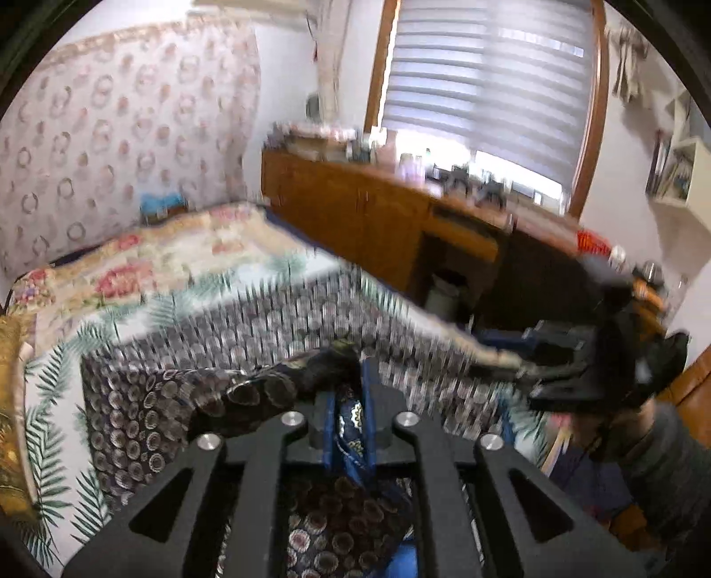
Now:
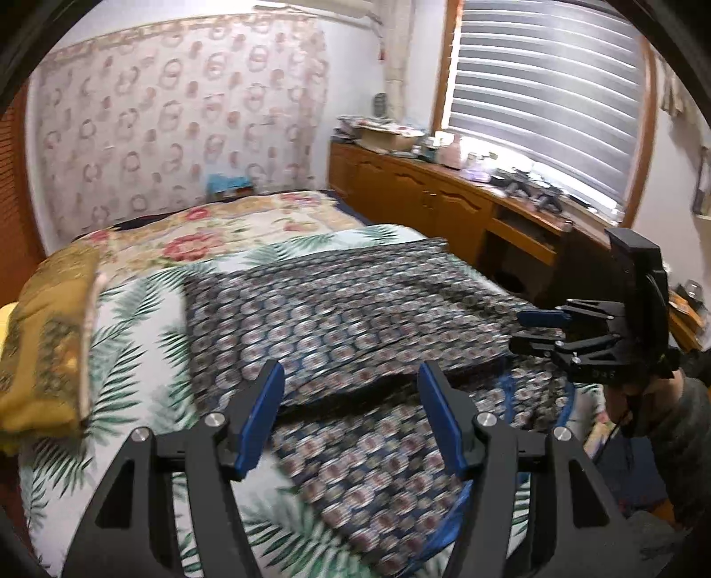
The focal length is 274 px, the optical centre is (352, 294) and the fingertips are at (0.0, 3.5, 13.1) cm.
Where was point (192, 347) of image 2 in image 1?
[92, 442]
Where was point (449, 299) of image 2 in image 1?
[358, 346]
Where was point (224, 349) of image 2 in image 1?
[117, 446]
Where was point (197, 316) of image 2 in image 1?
[92, 406]
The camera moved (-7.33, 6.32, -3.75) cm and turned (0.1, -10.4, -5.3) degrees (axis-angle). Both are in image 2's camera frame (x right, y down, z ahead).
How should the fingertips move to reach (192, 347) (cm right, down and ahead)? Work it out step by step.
In image 1: (92, 442)
Lens distortion: too large to triangulate
Estimated depth ≈ 23.7 cm
Right of the camera ≈ -16.1 cm
Down from the camera ≈ 5.3 cm
Offset = (right, down, depth) − fingertips = (-16.1, 5.3, 23.7) − (0.0, 3.5, 13.1) = (-16.1, 1.8, 10.6) cm
If I closed now, would that point be between the fingertips? no
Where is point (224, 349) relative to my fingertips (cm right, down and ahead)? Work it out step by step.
In image 1: (117, 446)
Lens distortion: too large to triangulate
Estimated depth ≈ 24.5 cm
Right of the camera ≈ -12.7 cm
Down from the camera ≈ 5.4 cm
Offset = (right, down, depth) − fingertips = (-12.7, 5.4, 24.5) − (0.0, 3.5, 13.1) = (-12.7, 1.9, 11.4) cm
If I closed now, would that point be between the fingertips? no
